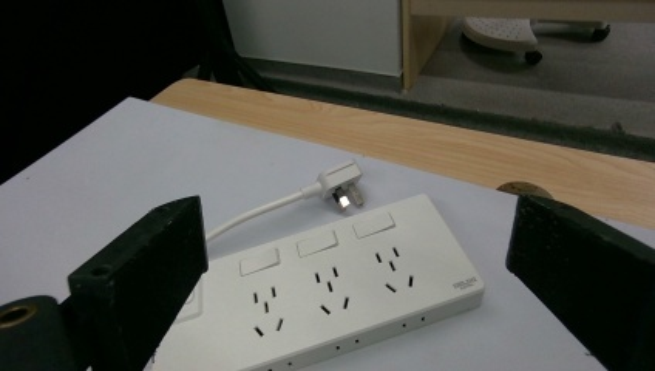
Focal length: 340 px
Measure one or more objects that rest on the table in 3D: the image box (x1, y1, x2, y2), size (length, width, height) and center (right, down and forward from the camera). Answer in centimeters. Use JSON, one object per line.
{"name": "white power plug", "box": [205, 159, 365, 241], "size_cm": [13.8, 2.0, 3.5], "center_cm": [-3.5, 2.1, 28.4]}

